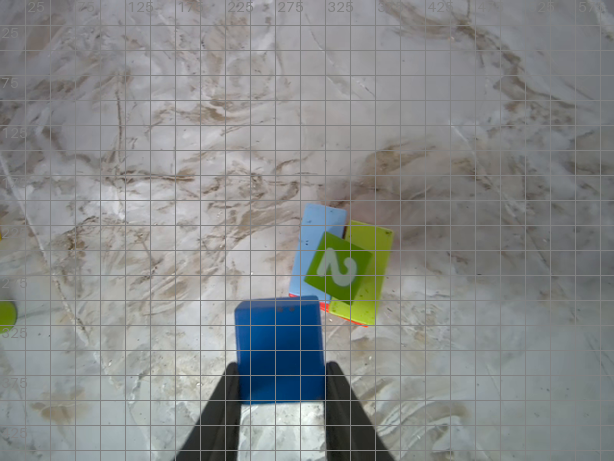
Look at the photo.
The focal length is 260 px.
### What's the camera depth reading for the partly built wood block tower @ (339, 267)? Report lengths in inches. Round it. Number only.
6

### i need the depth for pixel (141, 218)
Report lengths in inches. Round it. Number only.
9

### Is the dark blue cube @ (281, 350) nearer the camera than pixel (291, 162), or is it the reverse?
dark blue cube @ (281, 350)

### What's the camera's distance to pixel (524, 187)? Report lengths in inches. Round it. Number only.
9

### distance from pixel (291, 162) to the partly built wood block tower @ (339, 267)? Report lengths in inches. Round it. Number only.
5

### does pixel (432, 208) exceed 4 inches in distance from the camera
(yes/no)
yes

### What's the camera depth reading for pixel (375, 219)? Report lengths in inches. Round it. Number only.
9

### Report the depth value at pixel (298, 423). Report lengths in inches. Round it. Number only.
8

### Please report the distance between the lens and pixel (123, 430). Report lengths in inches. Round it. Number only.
9

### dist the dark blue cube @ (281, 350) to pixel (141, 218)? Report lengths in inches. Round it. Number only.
9

